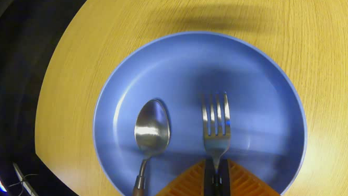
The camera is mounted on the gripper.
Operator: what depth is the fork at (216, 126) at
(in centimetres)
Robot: 14.6 cm
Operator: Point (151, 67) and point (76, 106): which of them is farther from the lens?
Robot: Point (76, 106)
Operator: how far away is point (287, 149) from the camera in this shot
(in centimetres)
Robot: 11.3 cm
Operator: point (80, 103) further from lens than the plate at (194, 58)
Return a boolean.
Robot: True
